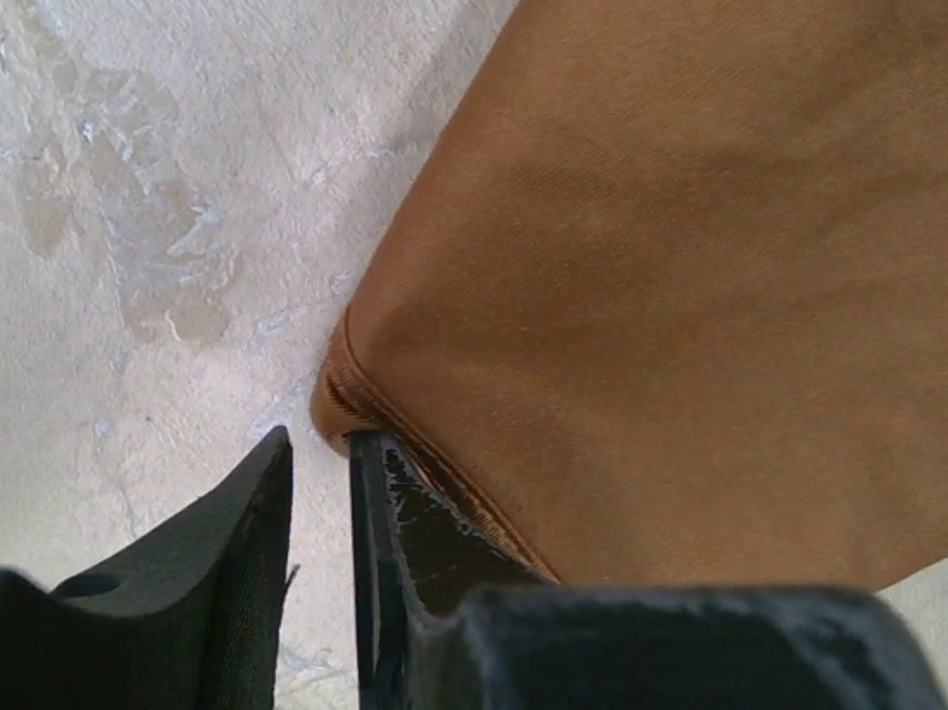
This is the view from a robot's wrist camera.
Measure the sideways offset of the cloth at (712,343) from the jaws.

right by 5.9 cm

